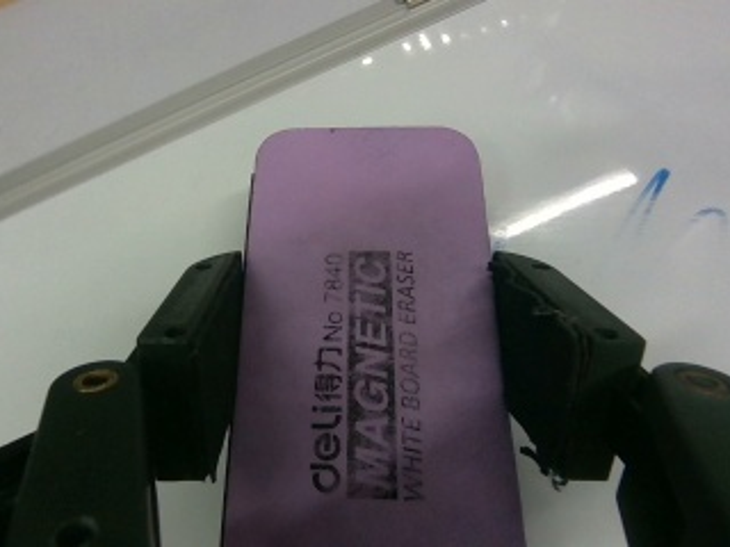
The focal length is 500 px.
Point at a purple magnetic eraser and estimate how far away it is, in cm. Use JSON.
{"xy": [370, 459], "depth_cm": 7.8}
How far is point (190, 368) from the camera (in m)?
0.07
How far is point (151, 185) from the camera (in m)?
0.16
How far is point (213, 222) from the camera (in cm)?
15.1
